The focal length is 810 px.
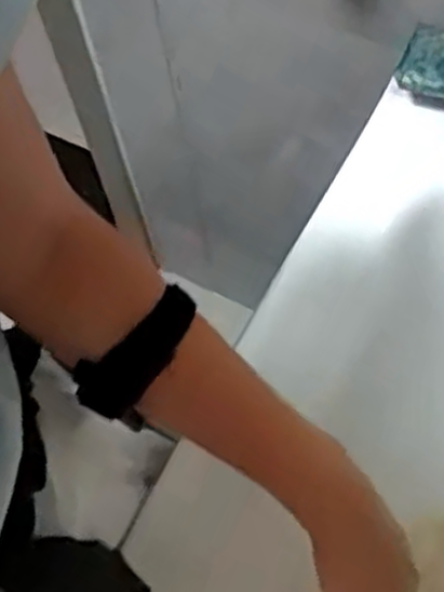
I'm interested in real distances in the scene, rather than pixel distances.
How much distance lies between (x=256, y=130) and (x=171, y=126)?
11.7cm

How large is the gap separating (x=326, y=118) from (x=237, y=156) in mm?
146

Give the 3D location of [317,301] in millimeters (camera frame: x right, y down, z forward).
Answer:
(80, 4, 691)

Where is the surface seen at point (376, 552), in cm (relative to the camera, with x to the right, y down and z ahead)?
(8.4, 13.5, 46.3)

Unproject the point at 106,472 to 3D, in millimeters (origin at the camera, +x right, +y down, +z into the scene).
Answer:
(-69, 104, 527)

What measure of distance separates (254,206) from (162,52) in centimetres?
22.3

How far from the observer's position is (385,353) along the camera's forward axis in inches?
26.91

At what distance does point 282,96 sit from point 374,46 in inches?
5.93

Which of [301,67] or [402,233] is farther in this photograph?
[301,67]

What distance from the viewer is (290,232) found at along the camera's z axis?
993 millimetres

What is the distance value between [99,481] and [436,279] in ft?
1.025

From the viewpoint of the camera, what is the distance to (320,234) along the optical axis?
68.4 cm

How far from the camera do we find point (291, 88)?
0.839 metres

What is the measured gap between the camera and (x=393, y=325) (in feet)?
2.232

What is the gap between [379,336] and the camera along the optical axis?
68.4 centimetres

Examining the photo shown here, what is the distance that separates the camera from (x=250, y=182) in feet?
3.191

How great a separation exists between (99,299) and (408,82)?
1.236 ft

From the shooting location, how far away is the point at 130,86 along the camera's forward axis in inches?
37.34

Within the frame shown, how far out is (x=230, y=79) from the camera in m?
0.874
